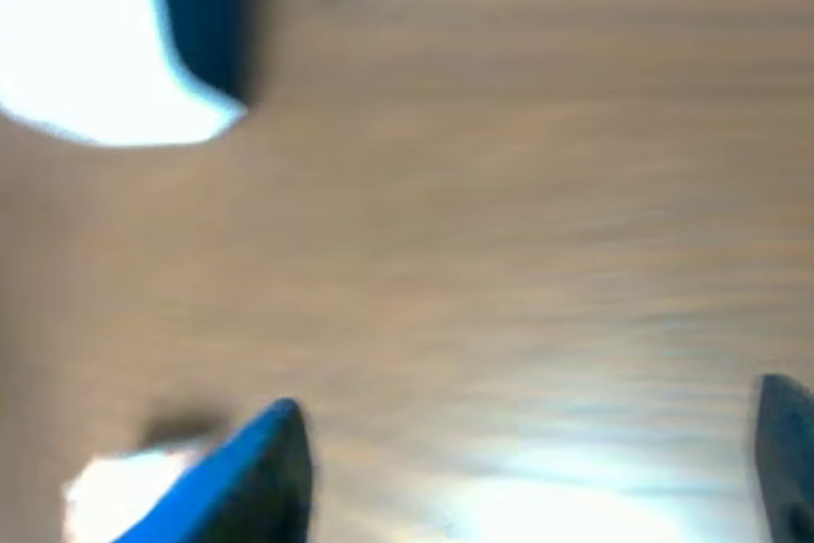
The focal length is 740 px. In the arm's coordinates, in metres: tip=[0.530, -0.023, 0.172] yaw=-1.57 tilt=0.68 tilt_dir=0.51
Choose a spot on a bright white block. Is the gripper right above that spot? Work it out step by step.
Bright white block: pixel (76, 12)
Going straight down, the gripper lands at: (702, 355)
Error right in the picture ≈ -0.230 m
Error up in the picture ≈ 0.131 m
Picture right, in the arm's axes = (cos(yaw), sin(yaw)) = (cos(-1.57), sin(-1.57)) = (0.001, -1.000)
Picture up, in the arm's axes = (-sin(yaw), cos(yaw)) = (1.000, 0.001)
Move = error right × picture right + error up × picture up = -0.230 × (0.001, -1.000) + 0.131 × (1.000, 0.001) = (0.131, 0.230) m
Target = tip + move = (0.530, -0.023) + (0.131, 0.230) = (0.661, 0.207) m
Length of the move = √(0.131² + 0.230²) = 0.265 m
Lined up (within 0.02 m)? 0.265 ≥ 0.02, so no
